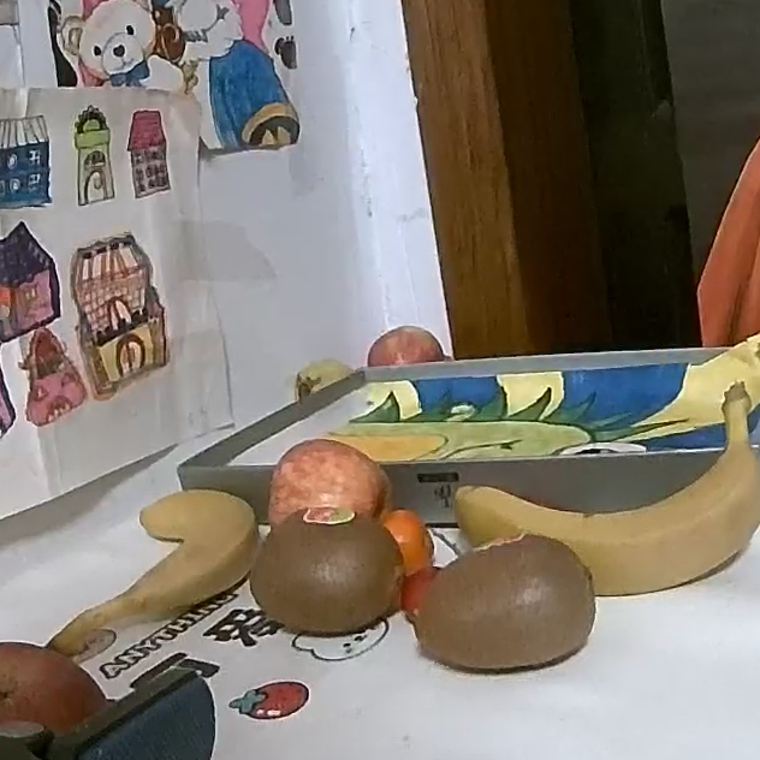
The breadth of the kiwi @ (510, 606) is about 4.7 centimetres.
Judging from the image, the kiwi @ (510, 606) is about 6.8 centimetres long.
When the red apple @ (10, 682) and the pale banana @ (677, 541) are compared by camera distance, the farther is the pale banana.
Between the grey tray and the kiwi @ (510, 606), the lens is nearest to the kiwi.
From the kiwi @ (510, 606) to the grey tray @ (598, 481) it is 12.9 centimetres.
